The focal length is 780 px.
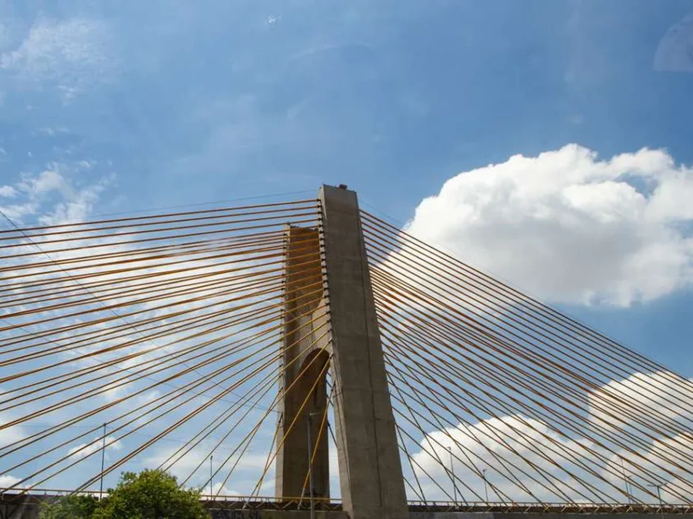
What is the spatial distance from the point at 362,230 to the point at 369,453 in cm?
889

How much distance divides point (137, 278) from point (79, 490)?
6.64 m

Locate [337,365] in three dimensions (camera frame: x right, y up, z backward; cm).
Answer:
(-31, -367, -2682)

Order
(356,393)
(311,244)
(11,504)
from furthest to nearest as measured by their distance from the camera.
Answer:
(311,244) → (356,393) → (11,504)

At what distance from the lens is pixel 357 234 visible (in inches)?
1185

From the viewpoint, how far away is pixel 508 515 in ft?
103

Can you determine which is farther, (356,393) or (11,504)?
(356,393)

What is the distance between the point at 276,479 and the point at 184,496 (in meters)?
10.3

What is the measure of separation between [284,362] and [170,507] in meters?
11.3

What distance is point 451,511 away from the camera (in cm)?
3133

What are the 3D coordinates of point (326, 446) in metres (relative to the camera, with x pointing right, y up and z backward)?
(-0.88, -8.21, -34.18)

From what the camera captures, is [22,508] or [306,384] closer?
[22,508]

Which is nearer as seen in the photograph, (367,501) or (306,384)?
(367,501)

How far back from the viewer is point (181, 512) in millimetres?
22565

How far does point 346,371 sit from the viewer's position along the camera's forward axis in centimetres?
2678

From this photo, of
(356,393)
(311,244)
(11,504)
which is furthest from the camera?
(311,244)

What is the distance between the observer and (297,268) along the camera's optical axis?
32546 mm

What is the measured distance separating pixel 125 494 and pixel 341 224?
12.8 meters

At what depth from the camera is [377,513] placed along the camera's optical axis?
82.3ft

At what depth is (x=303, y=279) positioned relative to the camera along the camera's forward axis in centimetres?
2725

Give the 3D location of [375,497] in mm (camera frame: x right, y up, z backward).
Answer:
(955, -7745, -25384)

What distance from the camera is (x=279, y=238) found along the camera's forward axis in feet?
96.1

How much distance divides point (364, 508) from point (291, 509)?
10.3 feet
